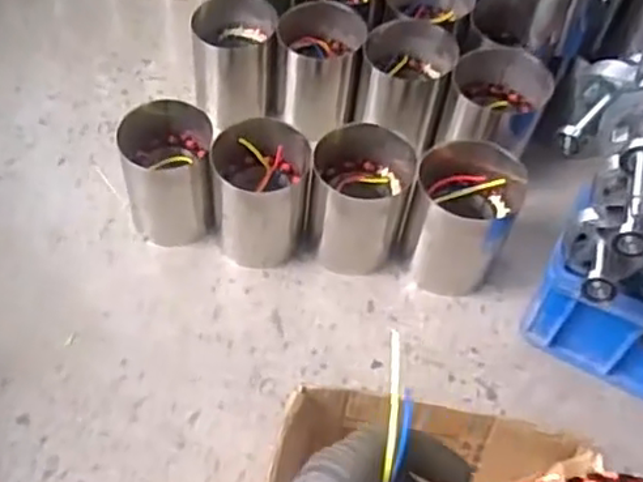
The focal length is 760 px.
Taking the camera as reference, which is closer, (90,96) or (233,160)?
(233,160)

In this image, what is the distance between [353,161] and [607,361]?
1.222 feet

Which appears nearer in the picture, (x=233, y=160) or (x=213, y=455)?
(x=213, y=455)

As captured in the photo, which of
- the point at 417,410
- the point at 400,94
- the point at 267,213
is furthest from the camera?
the point at 400,94

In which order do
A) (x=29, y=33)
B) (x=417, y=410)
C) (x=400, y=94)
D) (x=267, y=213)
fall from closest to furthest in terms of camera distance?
(x=417, y=410) → (x=267, y=213) → (x=400, y=94) → (x=29, y=33)

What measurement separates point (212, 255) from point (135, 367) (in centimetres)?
18.9

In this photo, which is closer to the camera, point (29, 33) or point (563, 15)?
point (563, 15)

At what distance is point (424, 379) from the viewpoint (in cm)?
94.1

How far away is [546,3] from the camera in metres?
1.015

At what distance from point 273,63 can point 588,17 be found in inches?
15.60

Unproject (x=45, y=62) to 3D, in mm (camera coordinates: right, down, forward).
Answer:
(-448, -293, 1185)

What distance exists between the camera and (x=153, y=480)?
0.828 metres

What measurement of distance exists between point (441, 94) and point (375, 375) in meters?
0.376

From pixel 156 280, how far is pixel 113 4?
0.623 m

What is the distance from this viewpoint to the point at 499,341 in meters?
0.980

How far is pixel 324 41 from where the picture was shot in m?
1.113

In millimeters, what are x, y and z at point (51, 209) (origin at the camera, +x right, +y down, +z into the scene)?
(-378, -44, 1025)

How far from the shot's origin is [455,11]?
3.701 feet

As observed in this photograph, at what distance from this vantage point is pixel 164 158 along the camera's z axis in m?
0.984

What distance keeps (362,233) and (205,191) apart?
0.664 feet

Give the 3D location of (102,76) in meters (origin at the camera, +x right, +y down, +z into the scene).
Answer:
(-0.348, -0.264, 1.178)

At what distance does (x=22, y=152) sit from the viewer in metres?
1.076

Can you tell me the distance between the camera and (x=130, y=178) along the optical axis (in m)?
0.948
